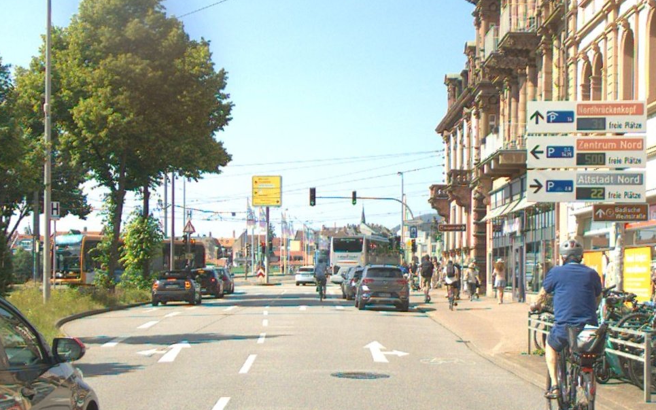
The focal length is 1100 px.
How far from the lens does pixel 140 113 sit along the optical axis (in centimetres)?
4311

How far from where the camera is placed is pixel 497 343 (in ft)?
74.4

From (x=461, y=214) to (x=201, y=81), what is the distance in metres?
23.1

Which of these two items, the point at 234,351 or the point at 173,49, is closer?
the point at 234,351

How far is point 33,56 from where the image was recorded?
45.9m

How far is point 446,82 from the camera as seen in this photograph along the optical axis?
2798 inches

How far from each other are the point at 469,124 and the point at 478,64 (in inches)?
275

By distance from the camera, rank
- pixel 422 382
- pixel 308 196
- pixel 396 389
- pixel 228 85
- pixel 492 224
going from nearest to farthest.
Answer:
pixel 396 389 < pixel 422 382 < pixel 228 85 < pixel 492 224 < pixel 308 196

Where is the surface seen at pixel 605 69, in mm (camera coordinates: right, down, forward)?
(7892, -3654, 31383)

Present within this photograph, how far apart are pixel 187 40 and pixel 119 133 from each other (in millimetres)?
5742

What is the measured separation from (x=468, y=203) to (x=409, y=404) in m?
48.0

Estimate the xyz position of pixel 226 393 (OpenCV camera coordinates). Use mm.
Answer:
(-1201, 2109, 12835)

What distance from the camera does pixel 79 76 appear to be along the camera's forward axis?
42.5 m

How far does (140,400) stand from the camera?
12.5 m

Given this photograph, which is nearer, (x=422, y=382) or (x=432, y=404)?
(x=432, y=404)

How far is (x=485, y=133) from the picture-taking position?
52.0m

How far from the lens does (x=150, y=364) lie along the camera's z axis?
16986 millimetres

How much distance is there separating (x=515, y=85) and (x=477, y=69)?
23.7ft

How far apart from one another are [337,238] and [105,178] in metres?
30.8

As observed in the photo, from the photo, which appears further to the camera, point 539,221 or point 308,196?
point 308,196

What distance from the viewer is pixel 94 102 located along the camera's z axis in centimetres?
4125

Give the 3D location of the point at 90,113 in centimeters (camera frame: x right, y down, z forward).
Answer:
(-885, -321, 4125)

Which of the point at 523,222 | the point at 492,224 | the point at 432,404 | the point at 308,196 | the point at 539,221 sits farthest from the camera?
the point at 308,196
